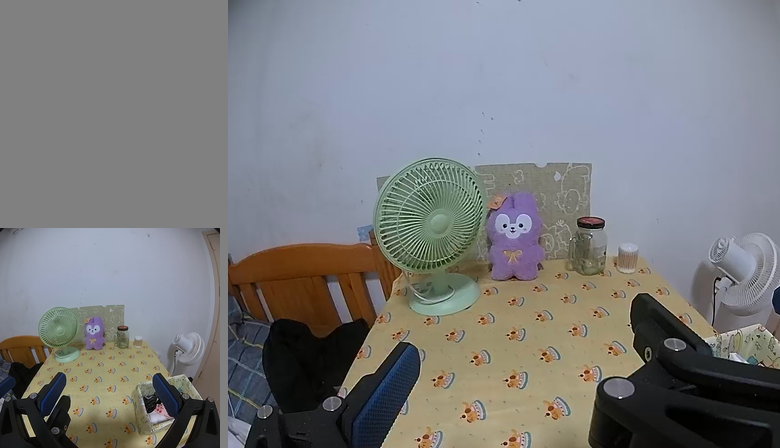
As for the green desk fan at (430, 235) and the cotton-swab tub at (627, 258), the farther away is the cotton-swab tub.
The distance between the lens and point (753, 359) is 26.7 cm.
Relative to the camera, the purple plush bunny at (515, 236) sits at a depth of 68.5 cm.
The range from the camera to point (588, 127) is 71.0 cm.
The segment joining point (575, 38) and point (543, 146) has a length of 33.8 cm.
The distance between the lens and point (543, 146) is 72.5 cm.
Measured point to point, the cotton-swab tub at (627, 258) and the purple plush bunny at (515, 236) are 30.4 cm apart.
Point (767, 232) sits 79.4 cm from the camera.
